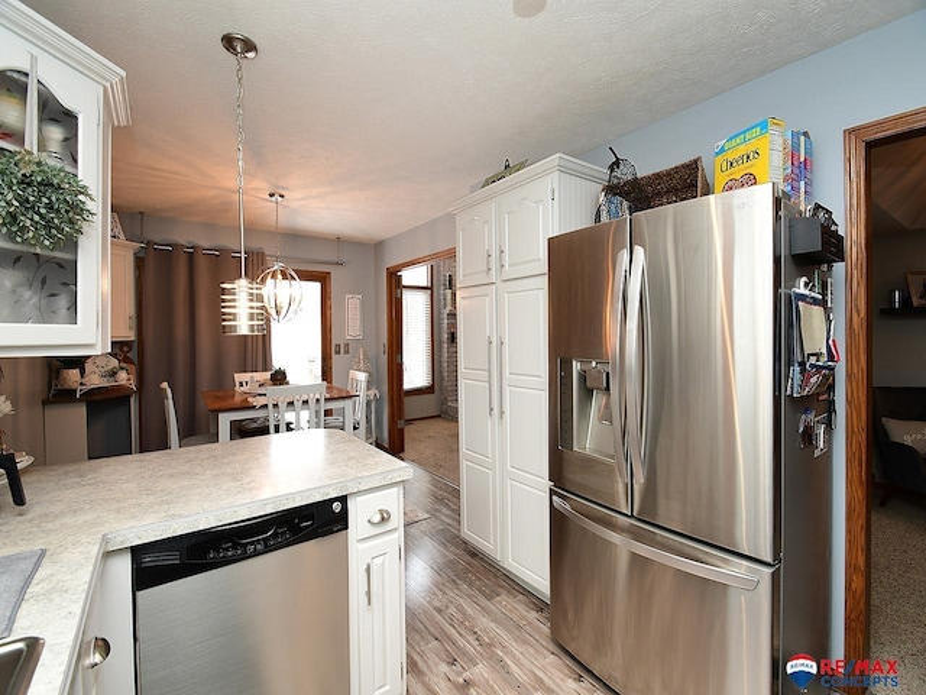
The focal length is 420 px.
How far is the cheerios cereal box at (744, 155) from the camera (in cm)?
151.4
